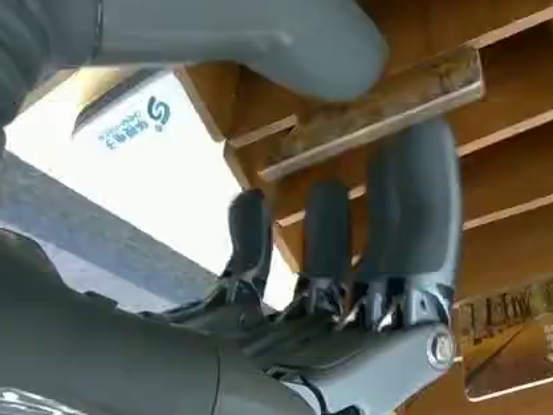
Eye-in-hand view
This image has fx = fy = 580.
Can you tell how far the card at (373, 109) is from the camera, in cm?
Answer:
13
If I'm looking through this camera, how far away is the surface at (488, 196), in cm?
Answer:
16
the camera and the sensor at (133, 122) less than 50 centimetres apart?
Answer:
yes
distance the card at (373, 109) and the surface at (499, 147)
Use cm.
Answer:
6
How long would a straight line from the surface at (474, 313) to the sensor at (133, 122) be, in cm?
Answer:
15
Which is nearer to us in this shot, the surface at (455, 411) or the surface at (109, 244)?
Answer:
surface at (455, 411)
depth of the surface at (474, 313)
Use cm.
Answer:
16
